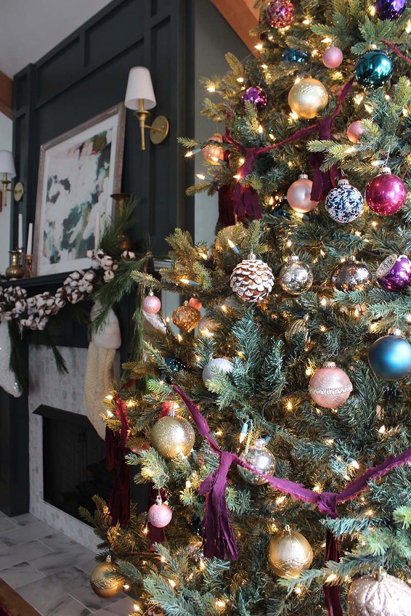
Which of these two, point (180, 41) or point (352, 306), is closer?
point (352, 306)

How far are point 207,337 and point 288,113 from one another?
25.8 inches

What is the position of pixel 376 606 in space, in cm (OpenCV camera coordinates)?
(24, 42, 63)

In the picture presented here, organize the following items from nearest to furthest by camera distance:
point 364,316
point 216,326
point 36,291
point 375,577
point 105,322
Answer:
point 375,577 < point 364,316 < point 216,326 < point 105,322 < point 36,291

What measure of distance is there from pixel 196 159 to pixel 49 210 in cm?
116

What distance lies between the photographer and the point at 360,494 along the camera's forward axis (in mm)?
895

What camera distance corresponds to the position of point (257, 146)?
111 cm

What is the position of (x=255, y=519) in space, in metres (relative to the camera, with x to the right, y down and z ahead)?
(0.11, 0.46, 0.98)

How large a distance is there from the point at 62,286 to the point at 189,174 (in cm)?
89

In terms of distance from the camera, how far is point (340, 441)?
96 cm

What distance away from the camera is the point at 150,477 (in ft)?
2.93

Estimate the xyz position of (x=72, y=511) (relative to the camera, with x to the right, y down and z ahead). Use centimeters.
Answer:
(-75, 115, 255)

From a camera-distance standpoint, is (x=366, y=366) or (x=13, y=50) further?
(x=13, y=50)

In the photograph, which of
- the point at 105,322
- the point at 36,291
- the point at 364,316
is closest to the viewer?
the point at 364,316

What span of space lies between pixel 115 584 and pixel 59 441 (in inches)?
57.7

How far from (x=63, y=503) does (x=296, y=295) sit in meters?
2.24

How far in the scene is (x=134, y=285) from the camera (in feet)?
6.48

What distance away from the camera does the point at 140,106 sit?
200 cm

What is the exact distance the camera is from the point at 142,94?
1.94 metres

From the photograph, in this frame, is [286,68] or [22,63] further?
[22,63]

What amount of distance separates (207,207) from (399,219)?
1.22m

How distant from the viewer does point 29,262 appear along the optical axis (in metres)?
2.86

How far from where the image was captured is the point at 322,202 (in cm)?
107
